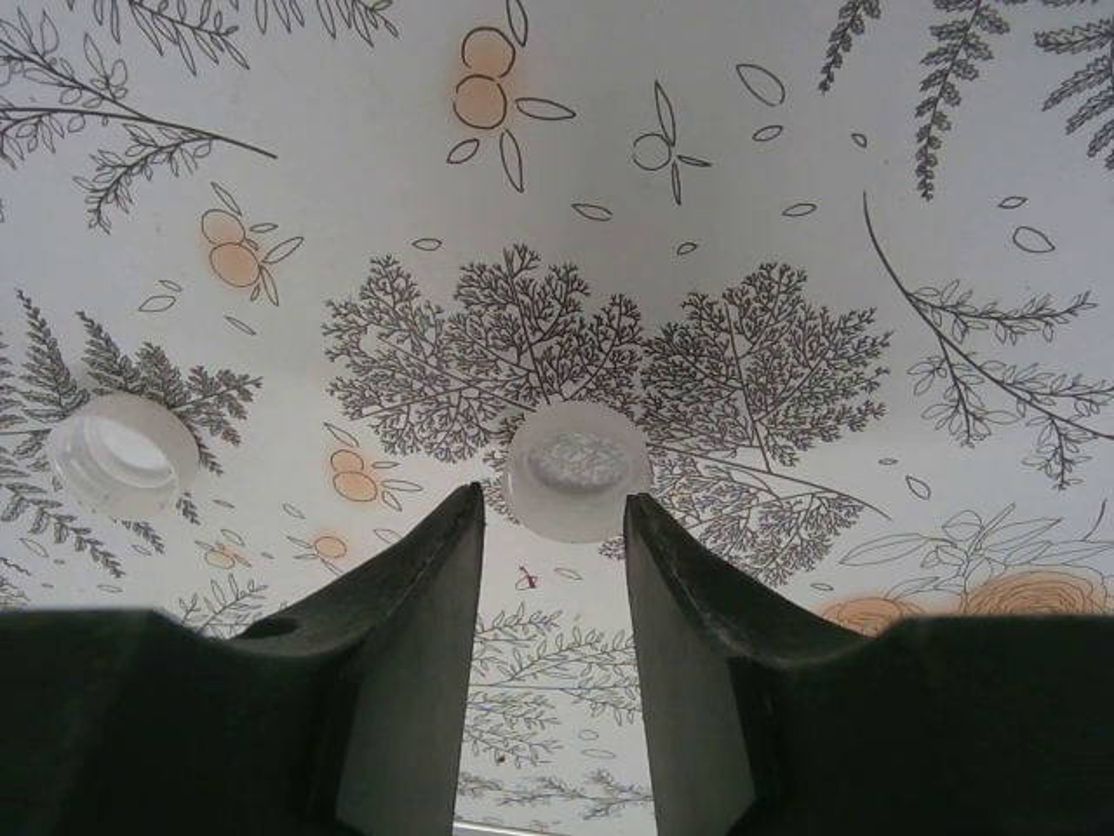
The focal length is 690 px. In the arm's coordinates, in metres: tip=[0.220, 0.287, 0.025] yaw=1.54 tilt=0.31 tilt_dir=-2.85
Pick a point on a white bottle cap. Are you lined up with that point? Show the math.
White bottle cap: at (578, 457)
Spot straight below the gripper: (559, 461)
Gap right in the picture ≈ 0.005 m
Gap up in the picture ≈ 0.002 m
Picture right, in the arm's axes = (cos(yaw), sin(yaw)) = (cos(1.54), sin(1.54)) = (0.031, 1.000)
Picture up, in the arm's axes = (-sin(yaw), cos(yaw)) = (-1.000, 0.031)
Move = gap right · picture right + gap up · picture up = 0.005 · (0.031, 1.000) + 0.002 · (-1.000, 0.031) = (-0.002, 0.005) m
New position = tip + move = (0.220, 0.287) + (-0.002, 0.005) = (0.218, 0.292) m
Distance to move = √((-0.002)² + 0.005²) = 0.005 m
Lined up (within 0.02 m)? 0.005 < 0.02, so yes
